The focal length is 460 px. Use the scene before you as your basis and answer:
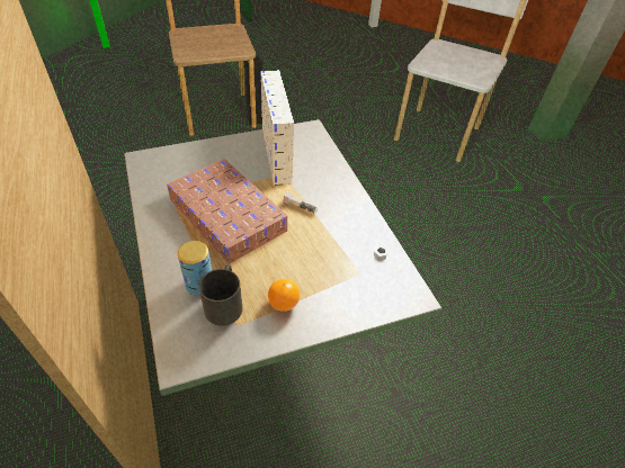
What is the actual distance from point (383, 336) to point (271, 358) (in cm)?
100.1

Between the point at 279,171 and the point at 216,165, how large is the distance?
0.579ft

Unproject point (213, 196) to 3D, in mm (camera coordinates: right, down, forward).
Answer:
(-259, -99, 1200)

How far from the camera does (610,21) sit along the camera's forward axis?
2359mm

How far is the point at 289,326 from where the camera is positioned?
101.1 centimetres

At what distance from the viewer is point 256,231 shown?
3.684ft

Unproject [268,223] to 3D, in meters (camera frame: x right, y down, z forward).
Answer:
(-0.109, -0.027, 1.143)

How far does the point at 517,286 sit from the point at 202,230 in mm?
1531

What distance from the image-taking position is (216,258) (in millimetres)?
1132

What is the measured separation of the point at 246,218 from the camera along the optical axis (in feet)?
3.773

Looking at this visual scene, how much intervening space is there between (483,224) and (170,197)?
1662 mm

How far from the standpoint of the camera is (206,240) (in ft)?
3.842

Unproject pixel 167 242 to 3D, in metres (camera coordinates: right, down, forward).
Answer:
(-0.369, 0.021, 1.159)

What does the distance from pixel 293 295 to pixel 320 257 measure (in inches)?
7.13

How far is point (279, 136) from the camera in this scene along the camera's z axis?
120.9cm

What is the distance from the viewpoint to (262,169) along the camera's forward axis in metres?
1.376

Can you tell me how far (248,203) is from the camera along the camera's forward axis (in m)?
1.189

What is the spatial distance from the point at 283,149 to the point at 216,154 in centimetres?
27.6
